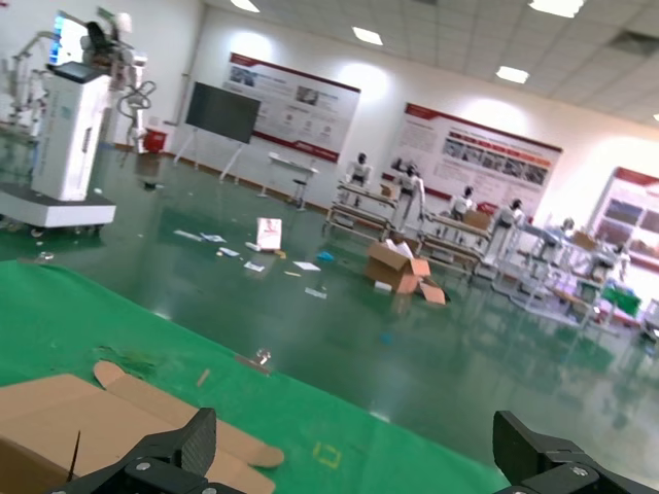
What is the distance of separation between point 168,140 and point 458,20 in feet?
19.004

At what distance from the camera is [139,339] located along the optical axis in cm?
71.1

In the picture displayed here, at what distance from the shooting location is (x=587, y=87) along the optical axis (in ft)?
20.553

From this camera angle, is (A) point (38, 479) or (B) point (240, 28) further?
(B) point (240, 28)

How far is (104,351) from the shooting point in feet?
2.118

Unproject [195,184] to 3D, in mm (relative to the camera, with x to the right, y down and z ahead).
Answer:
(-2237, -1065, 6599)

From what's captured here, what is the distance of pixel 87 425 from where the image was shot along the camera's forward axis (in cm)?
45.8

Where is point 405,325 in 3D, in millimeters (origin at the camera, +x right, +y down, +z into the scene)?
(658, 681, 3617)

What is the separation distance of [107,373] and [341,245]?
534.2 cm

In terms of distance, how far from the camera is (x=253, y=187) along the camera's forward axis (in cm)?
804.9

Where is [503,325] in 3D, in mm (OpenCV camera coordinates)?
(1971, 876, 4626)

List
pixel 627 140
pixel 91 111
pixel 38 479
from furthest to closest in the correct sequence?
pixel 627 140 → pixel 91 111 → pixel 38 479

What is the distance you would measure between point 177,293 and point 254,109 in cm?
589.7

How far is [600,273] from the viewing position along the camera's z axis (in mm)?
6094

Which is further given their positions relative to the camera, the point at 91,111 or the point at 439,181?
the point at 439,181

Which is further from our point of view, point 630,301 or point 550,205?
point 550,205

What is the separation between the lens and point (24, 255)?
2443 millimetres

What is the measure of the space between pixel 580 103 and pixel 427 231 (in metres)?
3.394

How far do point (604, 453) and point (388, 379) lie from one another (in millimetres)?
1468

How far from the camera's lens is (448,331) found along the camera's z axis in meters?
3.837

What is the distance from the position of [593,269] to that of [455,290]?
241.0 cm

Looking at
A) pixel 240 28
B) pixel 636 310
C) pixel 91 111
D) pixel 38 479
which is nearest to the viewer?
pixel 38 479

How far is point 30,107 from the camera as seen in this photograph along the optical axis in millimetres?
5705
